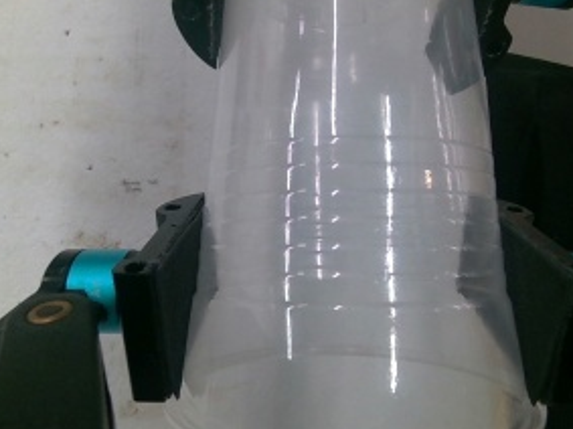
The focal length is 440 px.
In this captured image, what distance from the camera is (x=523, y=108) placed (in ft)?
1.156

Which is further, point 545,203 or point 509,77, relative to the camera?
point 509,77

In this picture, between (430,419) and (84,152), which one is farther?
(84,152)

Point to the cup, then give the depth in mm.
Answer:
(357, 251), 70 mm

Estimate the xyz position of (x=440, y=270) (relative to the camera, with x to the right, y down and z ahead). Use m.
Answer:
(0.026, 0.009, 0.073)

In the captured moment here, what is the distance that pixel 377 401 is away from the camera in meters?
0.066

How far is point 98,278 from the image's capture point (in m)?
0.077

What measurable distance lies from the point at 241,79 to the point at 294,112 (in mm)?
14

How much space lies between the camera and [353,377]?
0.216 feet

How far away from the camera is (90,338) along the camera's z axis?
0.064 m

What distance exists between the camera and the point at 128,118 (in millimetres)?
209

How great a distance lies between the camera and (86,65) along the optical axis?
0.699 feet

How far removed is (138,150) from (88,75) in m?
0.045

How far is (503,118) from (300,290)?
0.341m

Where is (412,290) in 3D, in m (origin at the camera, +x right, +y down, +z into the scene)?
(0.020, 0.012, 0.070)

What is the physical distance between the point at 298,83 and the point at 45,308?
5.6 centimetres

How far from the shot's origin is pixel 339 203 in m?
0.071

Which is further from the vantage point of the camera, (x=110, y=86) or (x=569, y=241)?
(x=569, y=241)
